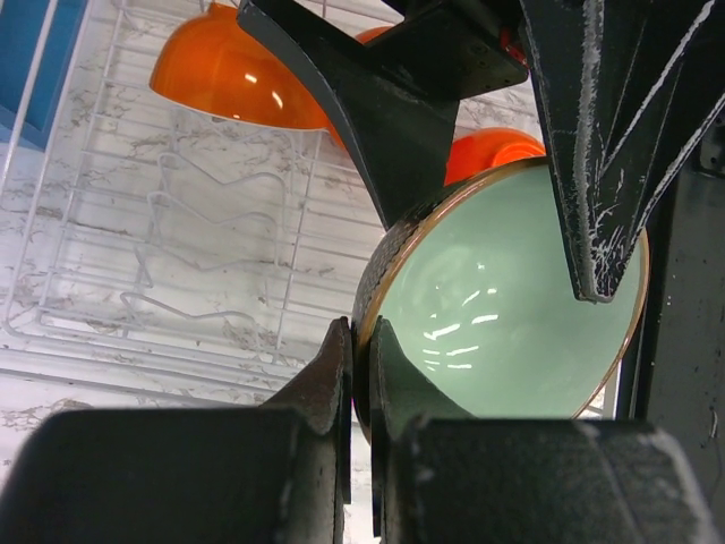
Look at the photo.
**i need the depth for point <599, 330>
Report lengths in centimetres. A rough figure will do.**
Approx. 18 centimetres

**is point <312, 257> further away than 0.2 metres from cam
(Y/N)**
Y

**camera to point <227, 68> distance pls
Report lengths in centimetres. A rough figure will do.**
Approx. 25 centimetres

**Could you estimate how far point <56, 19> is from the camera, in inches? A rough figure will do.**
Approx. 14 inches

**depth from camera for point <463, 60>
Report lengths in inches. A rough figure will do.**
Approx. 7 inches

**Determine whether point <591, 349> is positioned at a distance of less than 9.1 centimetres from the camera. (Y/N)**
N

